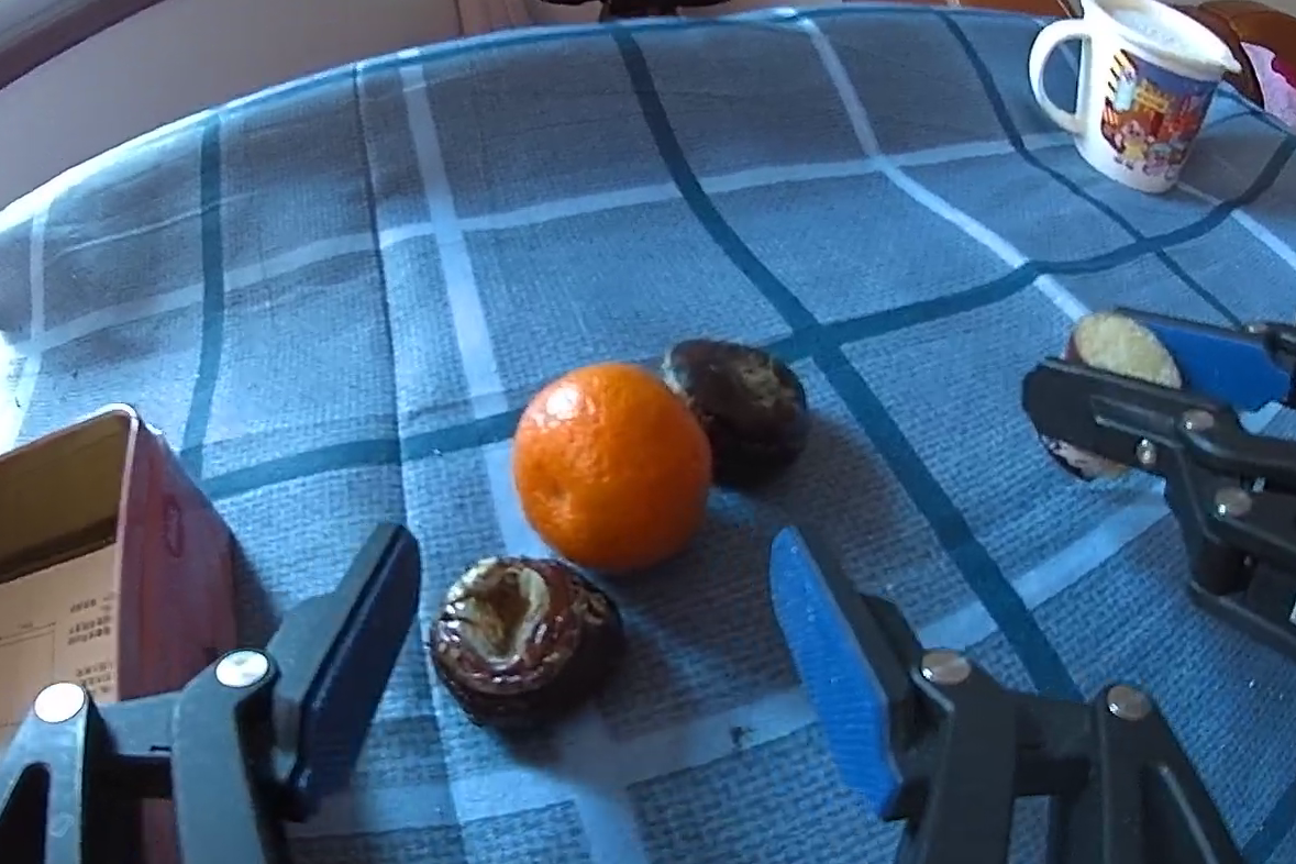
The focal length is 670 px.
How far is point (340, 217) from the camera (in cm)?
26.1
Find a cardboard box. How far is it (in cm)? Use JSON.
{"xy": [103, 482], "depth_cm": 14.2}
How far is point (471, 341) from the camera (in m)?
0.218
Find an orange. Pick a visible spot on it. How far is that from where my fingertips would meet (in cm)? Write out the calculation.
Where the fingertips would meet: at (592, 538), depth ≈ 13.1 cm
Orange: at (610, 462), depth ≈ 13.5 cm
Ahead = object depth - fingertip depth = 13.5 - 13.1 = 0.4 cm
Right of the fingertips ≈ 0.4 cm
Down from the fingertips ≈ -1.5 cm
Distance = sqrt(ahead^2 + right^2 + down^2) = sqrt(0.4^2 + 0.4^2 + (-1.5)^2) = 1.6 cm
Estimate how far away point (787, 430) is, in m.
0.159
